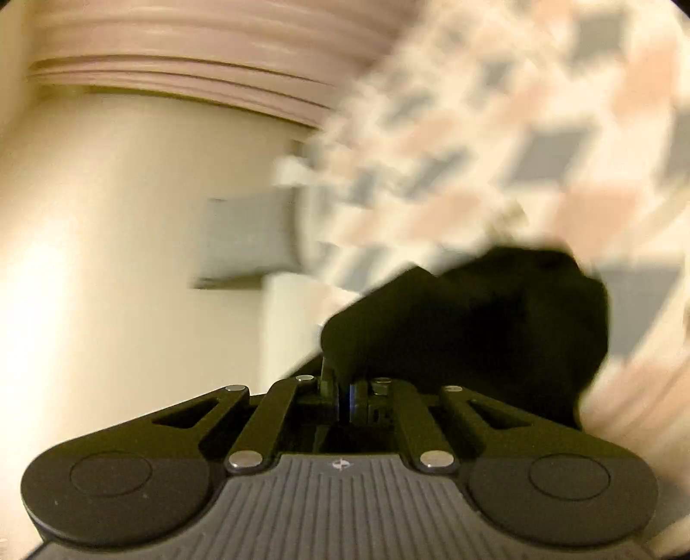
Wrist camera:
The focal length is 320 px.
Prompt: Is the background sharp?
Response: No, the background is blurry, including the wall and the far end of the patterned fabric.

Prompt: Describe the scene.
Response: A dark gripper is at a piece of black, cloth-like material over what looks like a bed, covered with a cream, pink and grey diamond-patterned fabric. A grey cushion, a pale wall and pinkish drapery are in the background. The view appears turned on its side.

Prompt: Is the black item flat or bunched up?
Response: It is bunched up in a raised heap at the gripper's tips.

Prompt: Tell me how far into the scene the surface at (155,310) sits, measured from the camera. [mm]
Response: 1045 millimetres.

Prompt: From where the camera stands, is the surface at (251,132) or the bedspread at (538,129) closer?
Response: The bedspread at (538,129) sits closer.

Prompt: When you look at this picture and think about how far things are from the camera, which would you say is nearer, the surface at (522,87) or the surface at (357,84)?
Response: The surface at (522,87) is closest.

